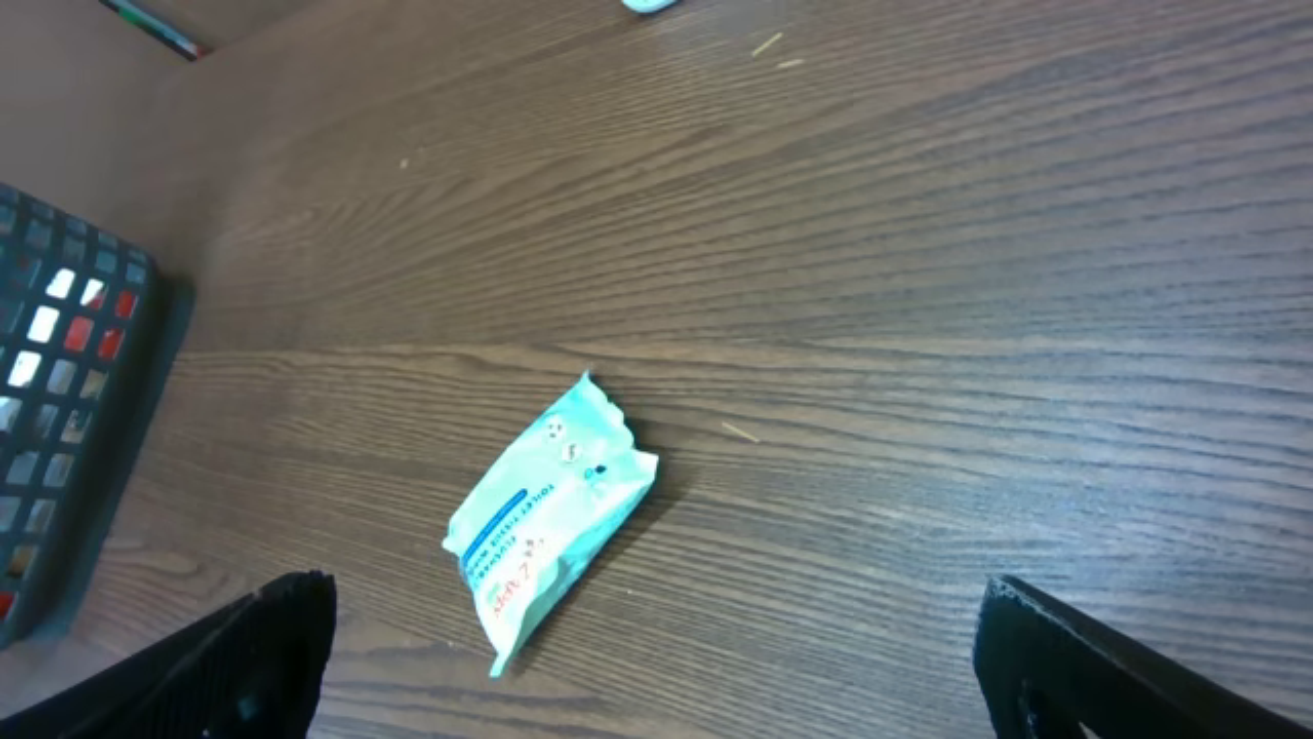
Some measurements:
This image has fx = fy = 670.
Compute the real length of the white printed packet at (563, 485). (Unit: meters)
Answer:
0.109 m end to end.
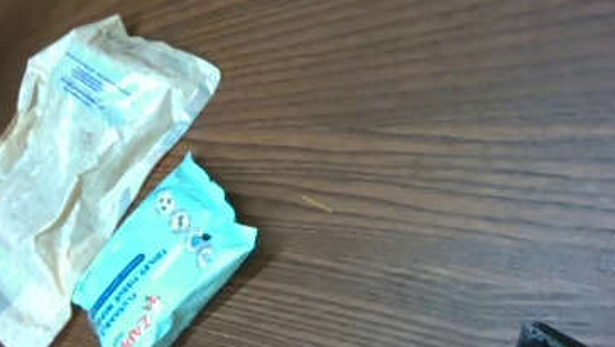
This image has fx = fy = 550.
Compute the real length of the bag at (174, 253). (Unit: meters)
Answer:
0.107 m end to end.
